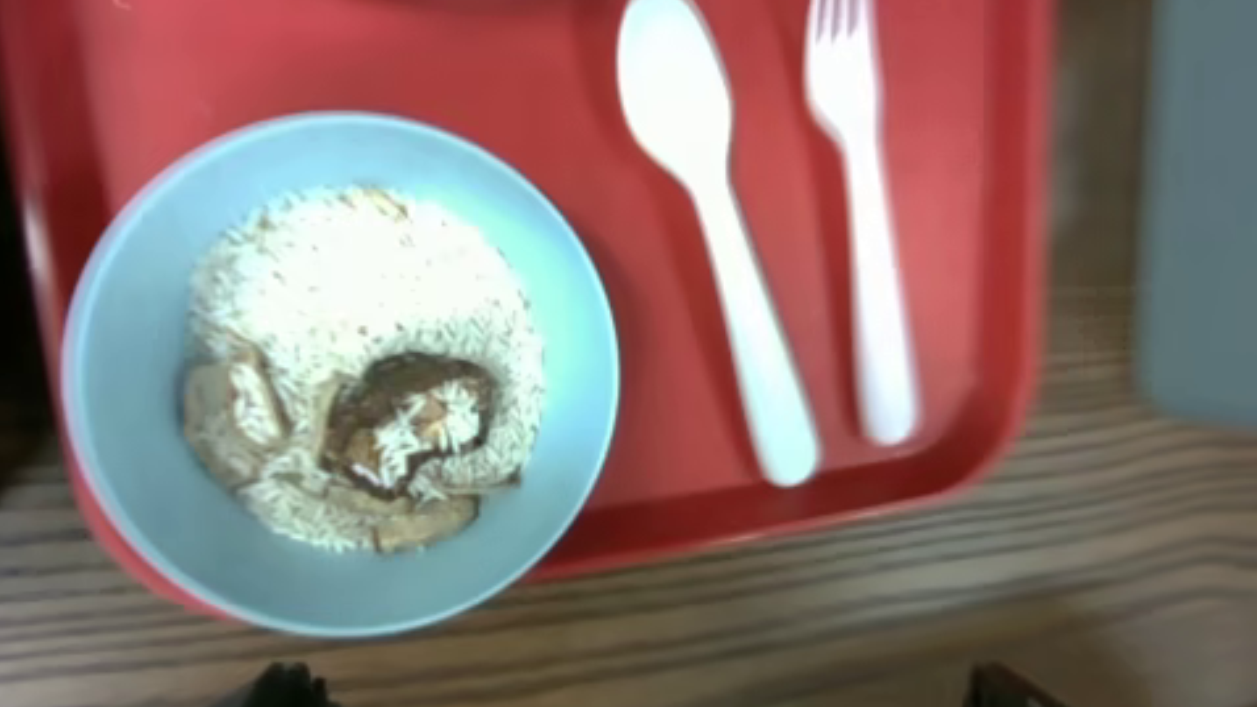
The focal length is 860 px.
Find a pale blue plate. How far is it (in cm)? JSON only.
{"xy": [287, 587], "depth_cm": 20.8}
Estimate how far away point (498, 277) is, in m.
0.228
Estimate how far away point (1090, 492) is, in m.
0.349
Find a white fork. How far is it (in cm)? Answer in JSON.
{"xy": [842, 61], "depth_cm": 26.6}
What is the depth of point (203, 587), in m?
0.189
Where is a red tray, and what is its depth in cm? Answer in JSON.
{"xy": [177, 35], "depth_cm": 20.8}
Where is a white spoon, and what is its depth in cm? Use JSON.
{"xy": [674, 85], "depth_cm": 24.5}
